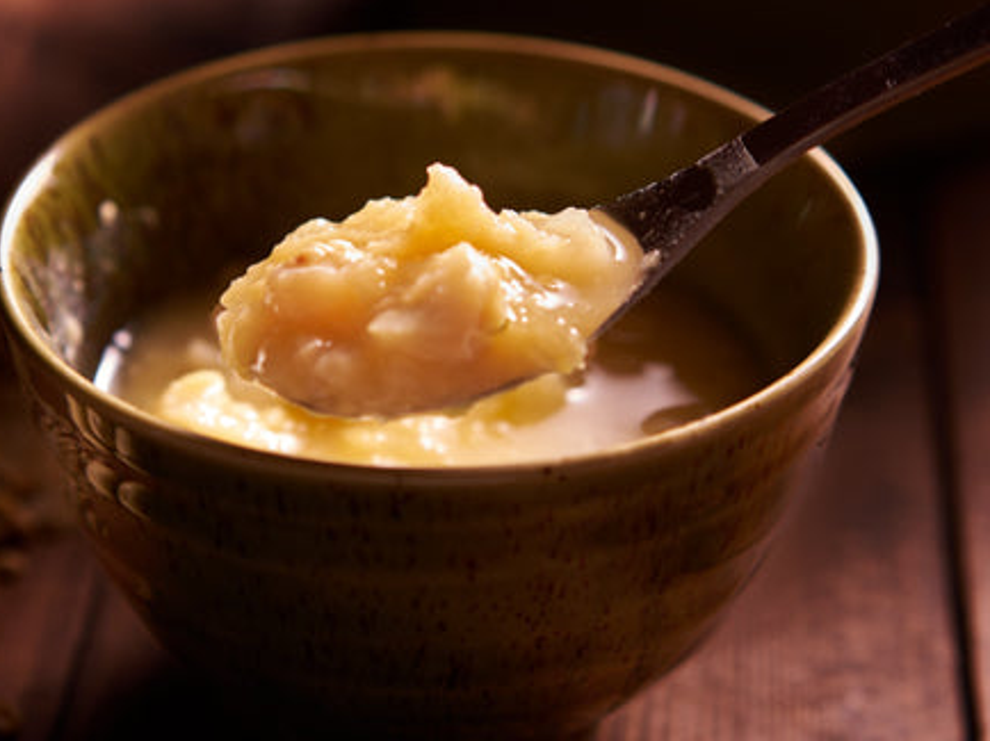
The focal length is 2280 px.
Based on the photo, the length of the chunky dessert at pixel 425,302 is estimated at 0.057 meters.
